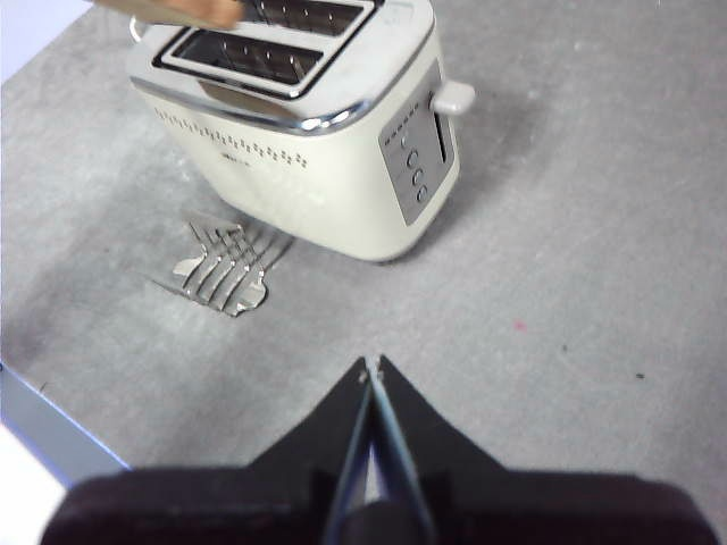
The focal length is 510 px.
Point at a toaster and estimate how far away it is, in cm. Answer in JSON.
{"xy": [314, 110], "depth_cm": 32.8}
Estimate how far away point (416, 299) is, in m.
0.446
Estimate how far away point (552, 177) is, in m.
0.476
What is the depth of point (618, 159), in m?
0.468
